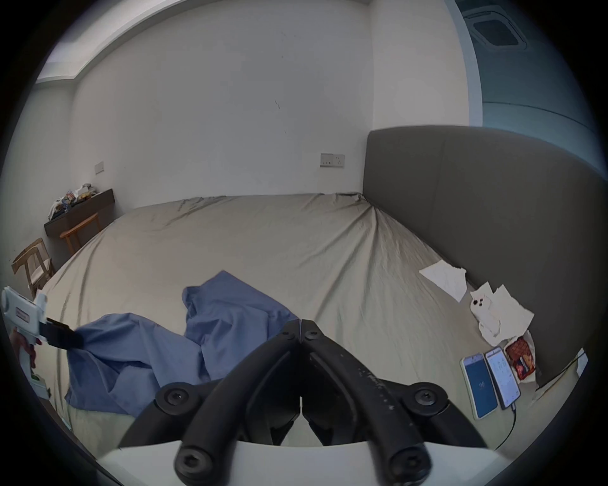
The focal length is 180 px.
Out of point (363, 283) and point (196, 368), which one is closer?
point (196, 368)

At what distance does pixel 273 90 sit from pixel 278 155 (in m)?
0.471

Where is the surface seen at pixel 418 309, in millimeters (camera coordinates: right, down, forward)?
(281, 162, 364)

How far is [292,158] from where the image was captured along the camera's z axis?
115.4 centimetres

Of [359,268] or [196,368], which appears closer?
[196,368]

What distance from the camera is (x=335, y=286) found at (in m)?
0.449

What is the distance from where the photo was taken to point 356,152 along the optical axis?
1.170m

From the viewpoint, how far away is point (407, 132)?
658 millimetres

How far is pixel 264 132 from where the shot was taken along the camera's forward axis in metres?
1.044

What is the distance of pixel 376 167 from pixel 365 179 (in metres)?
0.180

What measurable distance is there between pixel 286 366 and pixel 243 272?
45.0cm

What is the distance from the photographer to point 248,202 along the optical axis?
3.522 ft

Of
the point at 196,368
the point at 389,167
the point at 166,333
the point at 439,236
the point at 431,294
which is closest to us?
the point at 196,368

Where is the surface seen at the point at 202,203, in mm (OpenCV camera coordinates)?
(-687, -266, 1070)

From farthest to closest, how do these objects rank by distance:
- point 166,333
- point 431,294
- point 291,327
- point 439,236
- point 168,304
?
1. point 439,236
2. point 431,294
3. point 168,304
4. point 166,333
5. point 291,327

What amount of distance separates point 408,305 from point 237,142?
4.255ft

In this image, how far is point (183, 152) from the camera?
3.329ft

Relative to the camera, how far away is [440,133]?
46.3 cm

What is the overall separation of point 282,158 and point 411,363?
4.146 ft

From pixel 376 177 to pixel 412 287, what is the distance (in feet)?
2.728

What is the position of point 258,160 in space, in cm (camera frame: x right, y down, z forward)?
(-31.7, -57.5, 113.3)

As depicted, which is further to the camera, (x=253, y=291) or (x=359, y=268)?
(x=359, y=268)

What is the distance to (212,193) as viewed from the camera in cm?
119.9
